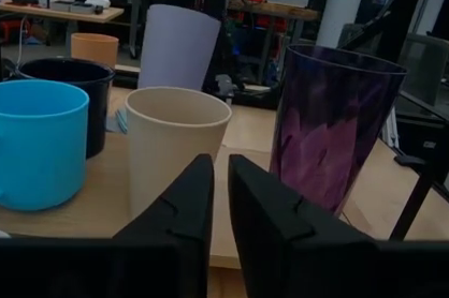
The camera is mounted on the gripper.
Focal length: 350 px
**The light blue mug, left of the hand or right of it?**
Left.

